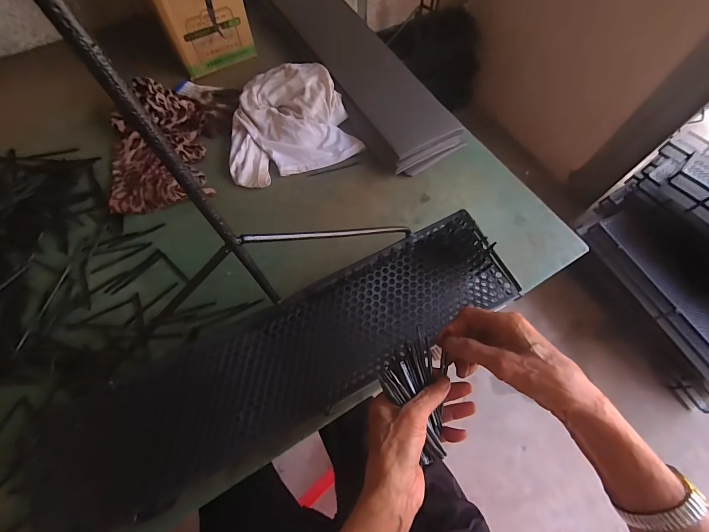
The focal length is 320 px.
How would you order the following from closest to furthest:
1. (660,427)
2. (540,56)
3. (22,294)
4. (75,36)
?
(75,36) → (22,294) → (660,427) → (540,56)

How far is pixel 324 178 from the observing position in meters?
0.611

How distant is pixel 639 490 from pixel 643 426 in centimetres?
111.0

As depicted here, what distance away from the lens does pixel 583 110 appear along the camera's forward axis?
115.7cm

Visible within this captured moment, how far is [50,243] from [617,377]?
5.179ft

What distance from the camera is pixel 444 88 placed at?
148.9 centimetres

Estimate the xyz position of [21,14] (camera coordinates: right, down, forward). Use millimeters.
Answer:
(-712, -537, 692)

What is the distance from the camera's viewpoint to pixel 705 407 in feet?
3.187

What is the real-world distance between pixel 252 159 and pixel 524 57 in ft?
4.092

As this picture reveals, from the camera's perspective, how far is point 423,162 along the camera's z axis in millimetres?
610

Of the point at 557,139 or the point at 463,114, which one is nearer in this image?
the point at 557,139

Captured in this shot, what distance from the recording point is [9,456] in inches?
16.62

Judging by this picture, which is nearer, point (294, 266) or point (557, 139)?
point (294, 266)

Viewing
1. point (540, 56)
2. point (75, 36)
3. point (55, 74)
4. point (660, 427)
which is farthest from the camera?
point (540, 56)

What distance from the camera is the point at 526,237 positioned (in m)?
0.582

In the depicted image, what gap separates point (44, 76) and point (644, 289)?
1644 millimetres

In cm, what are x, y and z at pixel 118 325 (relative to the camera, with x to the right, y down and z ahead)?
(-35.8, 9.0, 49.1)

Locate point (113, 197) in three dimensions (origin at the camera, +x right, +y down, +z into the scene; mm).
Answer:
(-416, -118, 558)

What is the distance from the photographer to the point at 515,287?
437 mm

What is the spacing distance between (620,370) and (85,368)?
1455mm

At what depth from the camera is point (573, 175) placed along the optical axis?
52.55 inches

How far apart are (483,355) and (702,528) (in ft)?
0.668
